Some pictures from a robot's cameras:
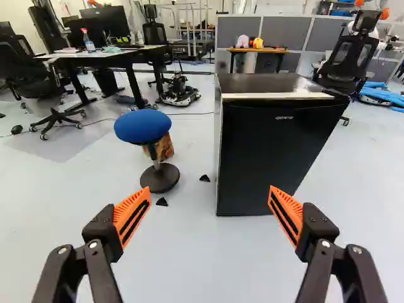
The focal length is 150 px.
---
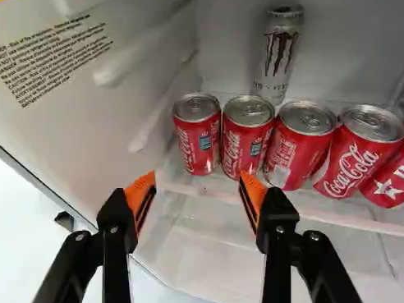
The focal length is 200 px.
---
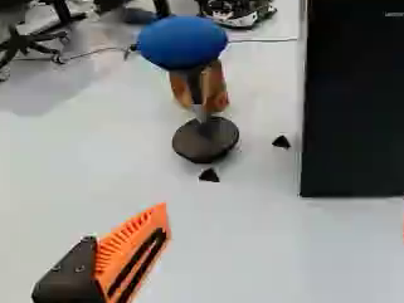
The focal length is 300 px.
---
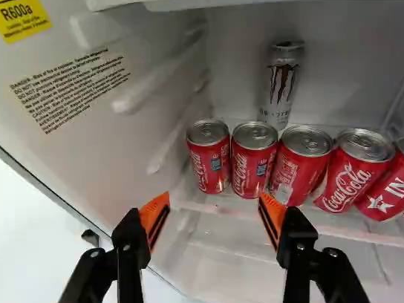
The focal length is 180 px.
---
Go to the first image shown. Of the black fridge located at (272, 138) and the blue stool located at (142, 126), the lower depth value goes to the black fridge.
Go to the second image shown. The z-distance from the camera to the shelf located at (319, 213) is 9.3 in.
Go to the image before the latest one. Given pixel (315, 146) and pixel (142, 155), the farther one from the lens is pixel (142, 155).
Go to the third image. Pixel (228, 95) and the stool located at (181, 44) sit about 31.0 in from each other.
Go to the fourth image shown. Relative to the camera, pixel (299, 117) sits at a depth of 15.5 in.
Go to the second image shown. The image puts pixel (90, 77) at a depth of 5.7 in.
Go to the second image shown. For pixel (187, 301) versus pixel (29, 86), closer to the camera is pixel (29, 86).
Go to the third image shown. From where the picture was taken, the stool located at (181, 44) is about 43.5 in away.
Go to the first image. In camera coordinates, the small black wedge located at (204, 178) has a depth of 50.3 in.
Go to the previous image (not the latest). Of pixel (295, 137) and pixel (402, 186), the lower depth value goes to pixel (402, 186).
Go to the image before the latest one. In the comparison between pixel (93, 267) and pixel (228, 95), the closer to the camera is pixel (93, 267).
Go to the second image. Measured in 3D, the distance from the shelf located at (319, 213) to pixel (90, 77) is 10.7 in.
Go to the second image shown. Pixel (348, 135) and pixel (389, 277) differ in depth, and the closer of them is pixel (348, 135).
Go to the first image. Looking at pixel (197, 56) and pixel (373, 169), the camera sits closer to pixel (373, 169).
